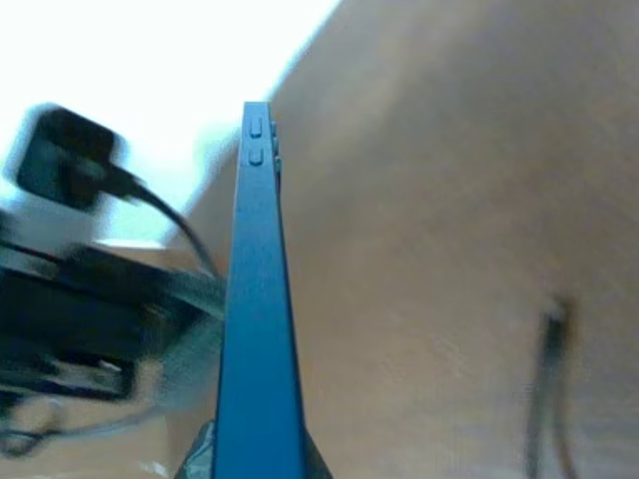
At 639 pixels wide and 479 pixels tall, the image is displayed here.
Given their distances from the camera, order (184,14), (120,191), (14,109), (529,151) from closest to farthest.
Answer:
(120,191)
(529,151)
(184,14)
(14,109)

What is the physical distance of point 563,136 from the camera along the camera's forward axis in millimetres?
302

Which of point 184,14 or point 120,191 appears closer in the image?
point 120,191

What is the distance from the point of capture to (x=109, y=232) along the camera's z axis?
967mm

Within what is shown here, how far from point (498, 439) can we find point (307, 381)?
22.8cm

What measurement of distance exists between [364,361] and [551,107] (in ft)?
0.766

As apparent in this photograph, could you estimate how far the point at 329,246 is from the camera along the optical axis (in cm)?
50.2

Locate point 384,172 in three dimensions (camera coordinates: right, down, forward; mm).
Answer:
(50, -53, 438)

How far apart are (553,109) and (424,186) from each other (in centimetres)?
10.6

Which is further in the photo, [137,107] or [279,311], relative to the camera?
[137,107]

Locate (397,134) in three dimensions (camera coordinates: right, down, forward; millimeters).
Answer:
(59, -81, 426)

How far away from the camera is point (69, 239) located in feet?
0.814

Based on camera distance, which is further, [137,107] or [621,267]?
[137,107]

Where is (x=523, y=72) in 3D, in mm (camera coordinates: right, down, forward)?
(117, -97, 329)

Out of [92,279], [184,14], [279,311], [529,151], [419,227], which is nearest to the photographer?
[279,311]

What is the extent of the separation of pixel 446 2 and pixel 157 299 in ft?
0.939

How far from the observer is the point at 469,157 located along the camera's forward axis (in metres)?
0.360

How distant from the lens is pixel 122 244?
1.010 metres

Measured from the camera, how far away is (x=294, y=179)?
573 millimetres

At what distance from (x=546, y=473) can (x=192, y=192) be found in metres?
0.699

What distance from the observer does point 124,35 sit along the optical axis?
0.535 metres

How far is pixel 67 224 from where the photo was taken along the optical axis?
0.248m
